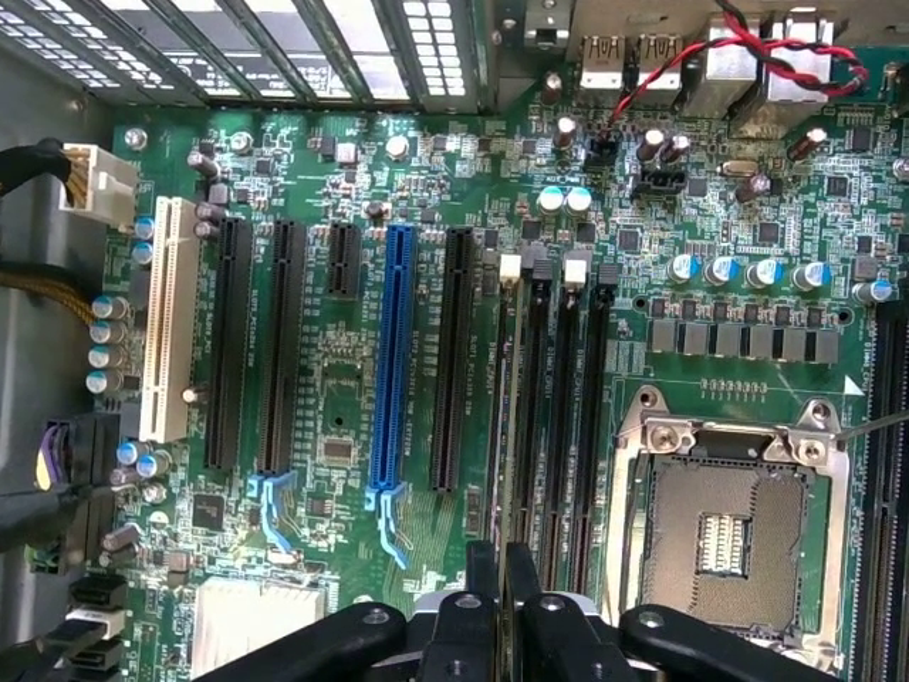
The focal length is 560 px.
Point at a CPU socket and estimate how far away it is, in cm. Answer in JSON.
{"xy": [725, 546], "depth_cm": 18.8}
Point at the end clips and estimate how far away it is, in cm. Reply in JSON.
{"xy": [512, 267], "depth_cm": 17.8}
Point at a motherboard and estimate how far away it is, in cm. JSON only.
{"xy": [357, 370], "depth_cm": 20.3}
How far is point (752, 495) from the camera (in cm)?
18.7
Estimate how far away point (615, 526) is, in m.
0.19
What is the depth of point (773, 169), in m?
0.19
